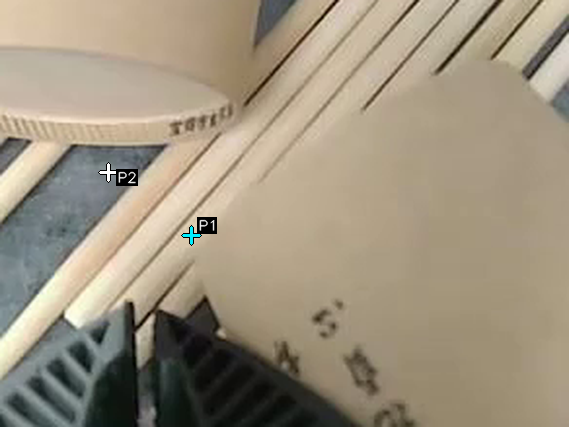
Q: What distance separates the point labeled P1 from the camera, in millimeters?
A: 140
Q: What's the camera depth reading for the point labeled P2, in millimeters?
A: 140
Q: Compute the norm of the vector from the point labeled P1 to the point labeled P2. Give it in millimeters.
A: 17
